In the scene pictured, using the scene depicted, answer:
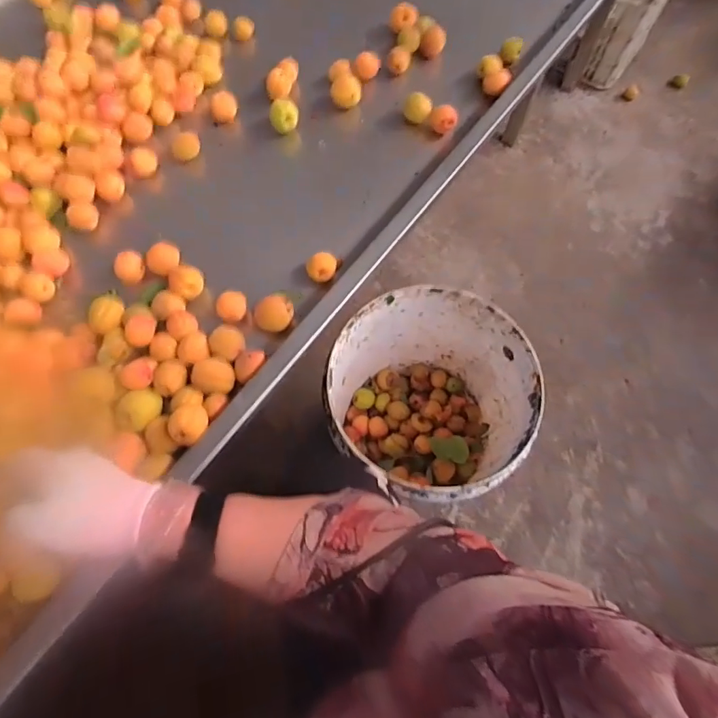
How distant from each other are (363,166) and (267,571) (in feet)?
2.106

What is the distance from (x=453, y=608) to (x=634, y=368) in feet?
3.055

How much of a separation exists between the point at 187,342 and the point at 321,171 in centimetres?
36.3

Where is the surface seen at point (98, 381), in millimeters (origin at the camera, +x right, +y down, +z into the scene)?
(-282, 25, 512)

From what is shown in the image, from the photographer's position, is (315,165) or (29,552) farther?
(315,165)

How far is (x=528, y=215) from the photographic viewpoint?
124.1cm

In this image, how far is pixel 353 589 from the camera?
353 mm

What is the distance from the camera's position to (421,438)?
0.872m

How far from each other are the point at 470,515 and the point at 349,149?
0.690 m

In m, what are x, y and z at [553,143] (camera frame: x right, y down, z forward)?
(0.525, -0.582, 1.278)

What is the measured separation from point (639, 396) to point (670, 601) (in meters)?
0.384

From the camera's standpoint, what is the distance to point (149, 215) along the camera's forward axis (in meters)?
0.708

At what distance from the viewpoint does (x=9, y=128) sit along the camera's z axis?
67.9 centimetres

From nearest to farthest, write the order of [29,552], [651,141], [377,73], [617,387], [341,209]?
[29,552] → [341,209] → [377,73] → [617,387] → [651,141]

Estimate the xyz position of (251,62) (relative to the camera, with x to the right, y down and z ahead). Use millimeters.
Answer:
(-197, -544, 868)

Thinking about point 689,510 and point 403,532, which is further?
point 689,510

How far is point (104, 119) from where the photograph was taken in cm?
71.5

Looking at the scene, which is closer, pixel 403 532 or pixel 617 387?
pixel 403 532

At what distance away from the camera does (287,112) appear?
2.489ft

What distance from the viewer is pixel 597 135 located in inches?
50.03

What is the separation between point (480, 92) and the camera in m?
0.803

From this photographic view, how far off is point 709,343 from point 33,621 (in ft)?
3.998

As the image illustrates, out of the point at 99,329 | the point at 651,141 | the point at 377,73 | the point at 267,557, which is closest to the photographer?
the point at 267,557
